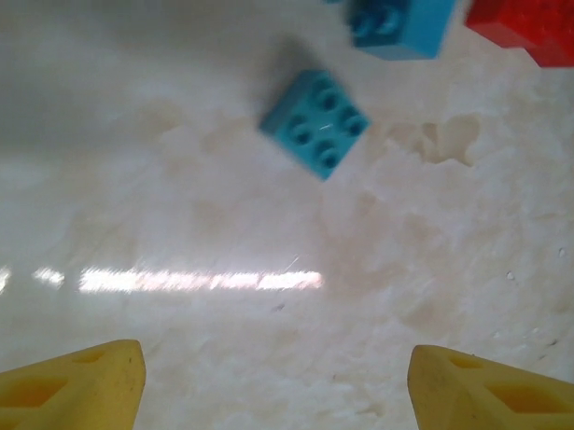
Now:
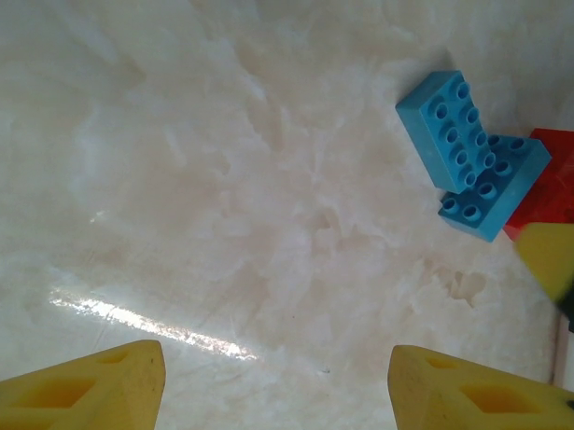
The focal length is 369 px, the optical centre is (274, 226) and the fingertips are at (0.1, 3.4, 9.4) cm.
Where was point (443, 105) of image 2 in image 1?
out of view
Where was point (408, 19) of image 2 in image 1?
out of view
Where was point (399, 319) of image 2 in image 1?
[356, 215]
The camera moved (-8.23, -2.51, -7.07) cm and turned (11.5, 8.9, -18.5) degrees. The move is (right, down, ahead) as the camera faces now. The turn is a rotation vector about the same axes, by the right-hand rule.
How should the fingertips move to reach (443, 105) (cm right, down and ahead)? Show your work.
Same point in image 1: out of view, so can't triangulate
Estimated depth ≈ 18.8 cm
Right of the camera ≈ 8.7 cm
Down from the camera ≈ -6.3 cm
From the fingertips = (right, down, depth) − fingertips = (8.7, -6.3, 18.8) − (0.1, 3.4, 9.4) = (8.6, -9.7, 9.4) cm
Between the fingers? no
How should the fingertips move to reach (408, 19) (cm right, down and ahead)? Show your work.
Same point in image 1: out of view, so can't triangulate
Estimated depth ≈ 19.0 cm
Right of the camera ≈ 7.0 cm
Down from the camera ≈ -10.9 cm
From the fingertips = (right, down, depth) − fingertips = (7.0, -10.9, 19.0) − (0.1, 3.4, 9.4) = (6.9, -14.3, 9.6) cm
Between the fingers? no
